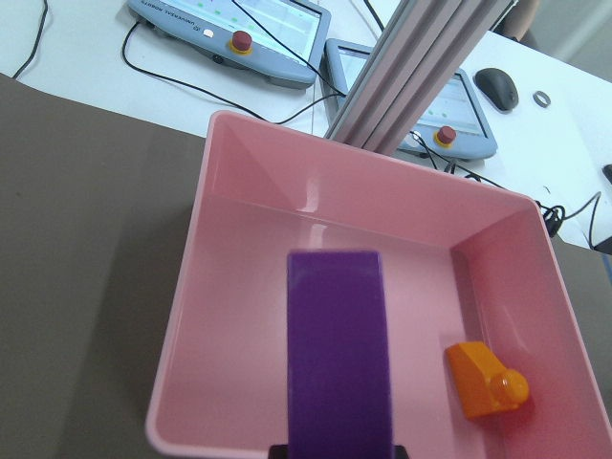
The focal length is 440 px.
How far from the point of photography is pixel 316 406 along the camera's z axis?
129 millimetres

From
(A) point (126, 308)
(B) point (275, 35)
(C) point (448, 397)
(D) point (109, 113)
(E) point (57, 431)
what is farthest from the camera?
(B) point (275, 35)

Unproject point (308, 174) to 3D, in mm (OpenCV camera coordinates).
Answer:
(2, -53, 407)

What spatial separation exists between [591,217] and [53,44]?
940mm

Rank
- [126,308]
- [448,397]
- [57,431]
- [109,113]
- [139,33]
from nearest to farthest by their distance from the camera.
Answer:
[57,431], [126,308], [448,397], [109,113], [139,33]

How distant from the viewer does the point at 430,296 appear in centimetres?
45.9

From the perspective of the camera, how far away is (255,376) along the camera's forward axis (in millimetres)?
352

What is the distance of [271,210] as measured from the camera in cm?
44.2

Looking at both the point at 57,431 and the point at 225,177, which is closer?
the point at 57,431

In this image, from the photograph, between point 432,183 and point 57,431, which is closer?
point 57,431

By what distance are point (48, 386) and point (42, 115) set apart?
0.25m

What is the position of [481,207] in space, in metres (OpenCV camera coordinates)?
(0.175, -0.024, 0.446)

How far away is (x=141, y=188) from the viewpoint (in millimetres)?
407

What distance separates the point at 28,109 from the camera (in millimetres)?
409

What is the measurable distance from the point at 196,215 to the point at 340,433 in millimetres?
199

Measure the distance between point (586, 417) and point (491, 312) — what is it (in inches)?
5.20

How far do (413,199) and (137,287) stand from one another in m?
0.27

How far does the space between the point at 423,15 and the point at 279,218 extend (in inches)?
8.54

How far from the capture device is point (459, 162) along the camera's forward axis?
774 mm

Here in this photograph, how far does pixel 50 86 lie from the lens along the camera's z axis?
56.3 cm

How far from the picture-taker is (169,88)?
24.88 inches

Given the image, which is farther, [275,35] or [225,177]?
[275,35]

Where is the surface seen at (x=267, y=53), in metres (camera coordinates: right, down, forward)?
(-0.061, -0.280, 0.695)
